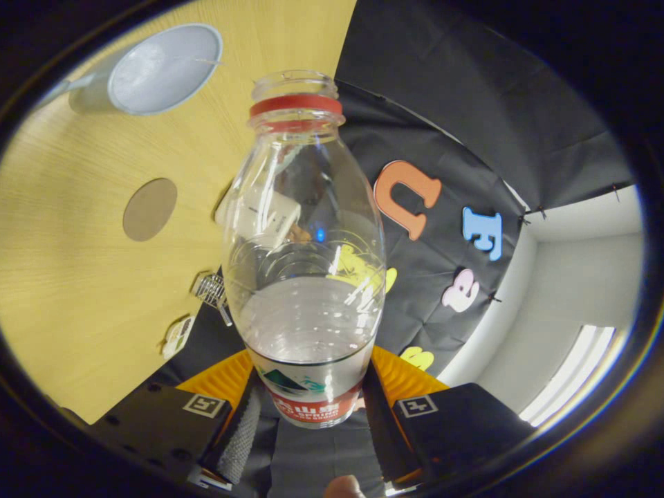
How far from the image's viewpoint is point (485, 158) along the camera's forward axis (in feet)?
3.05

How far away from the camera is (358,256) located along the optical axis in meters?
0.08

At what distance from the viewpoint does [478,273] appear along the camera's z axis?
1133mm

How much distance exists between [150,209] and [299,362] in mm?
343

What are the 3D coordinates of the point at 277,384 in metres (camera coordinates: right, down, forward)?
(-0.026, 0.076, 0.090)

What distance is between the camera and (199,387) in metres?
0.07

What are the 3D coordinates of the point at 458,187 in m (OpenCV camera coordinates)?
(0.684, -0.382, 1.038)

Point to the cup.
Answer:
[163,69]

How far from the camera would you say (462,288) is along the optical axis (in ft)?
3.60

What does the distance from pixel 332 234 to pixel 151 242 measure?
0.39 meters

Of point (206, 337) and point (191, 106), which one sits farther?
point (206, 337)

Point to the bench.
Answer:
[71, 290]

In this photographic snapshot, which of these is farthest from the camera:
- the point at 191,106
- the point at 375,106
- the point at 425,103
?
the point at 375,106

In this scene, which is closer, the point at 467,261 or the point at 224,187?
the point at 224,187

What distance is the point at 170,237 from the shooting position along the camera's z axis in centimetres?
36.5

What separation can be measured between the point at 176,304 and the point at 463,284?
1318mm

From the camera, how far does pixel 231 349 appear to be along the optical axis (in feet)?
2.63

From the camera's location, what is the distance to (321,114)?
0.235 feet

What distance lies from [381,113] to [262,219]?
114.8 centimetres
